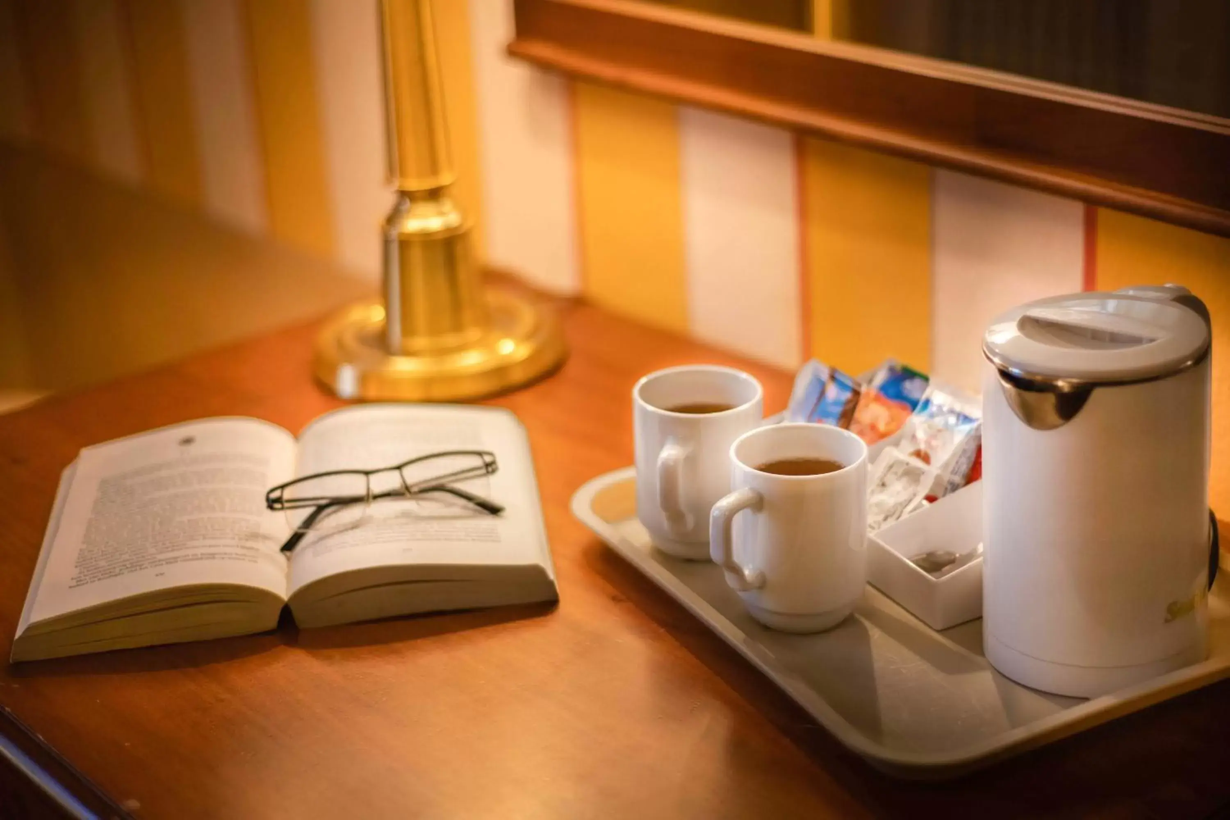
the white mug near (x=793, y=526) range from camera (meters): 1.02
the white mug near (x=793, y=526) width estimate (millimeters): 78
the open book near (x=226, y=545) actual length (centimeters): 28
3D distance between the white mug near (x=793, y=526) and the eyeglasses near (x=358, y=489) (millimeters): 289
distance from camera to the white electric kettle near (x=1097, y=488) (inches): 37
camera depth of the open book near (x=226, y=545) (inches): 44
